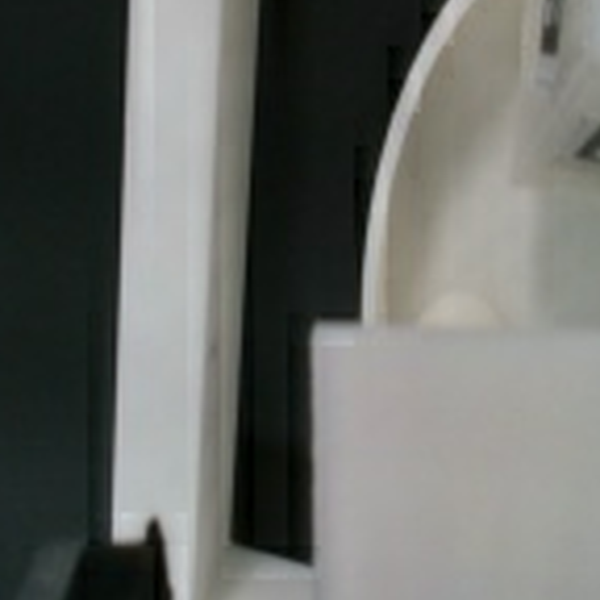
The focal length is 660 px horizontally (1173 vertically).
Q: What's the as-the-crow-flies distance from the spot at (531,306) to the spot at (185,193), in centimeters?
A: 8.4 centimeters
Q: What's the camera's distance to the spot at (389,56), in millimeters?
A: 164 millimeters
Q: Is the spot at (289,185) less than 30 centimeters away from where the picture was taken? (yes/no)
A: yes
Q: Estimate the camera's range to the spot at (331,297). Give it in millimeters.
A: 175 millimeters
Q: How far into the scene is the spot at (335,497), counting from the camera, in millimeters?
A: 68 millimeters
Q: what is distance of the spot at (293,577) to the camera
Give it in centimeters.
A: 18.0 centimeters
